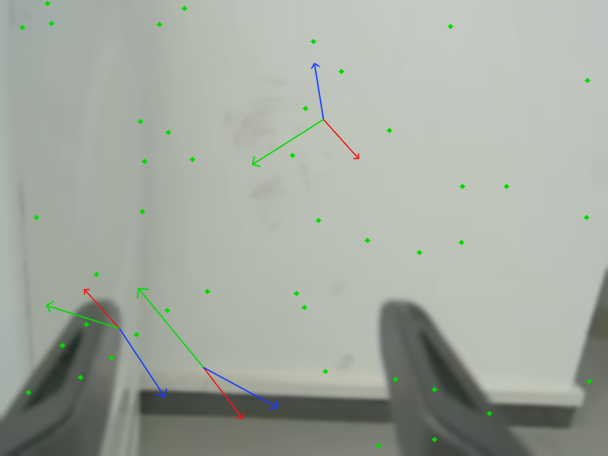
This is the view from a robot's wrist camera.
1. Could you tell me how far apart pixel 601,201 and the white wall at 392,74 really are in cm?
36.4 cm
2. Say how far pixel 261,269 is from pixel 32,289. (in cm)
68.0 cm
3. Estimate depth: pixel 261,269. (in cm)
97.5 cm
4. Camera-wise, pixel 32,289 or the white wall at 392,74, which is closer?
pixel 32,289
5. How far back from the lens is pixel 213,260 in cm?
96.2 cm
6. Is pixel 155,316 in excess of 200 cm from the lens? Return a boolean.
false
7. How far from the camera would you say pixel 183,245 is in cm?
95.2 cm
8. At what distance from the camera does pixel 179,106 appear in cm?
89.6 cm
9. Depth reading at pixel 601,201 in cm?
100.0 cm
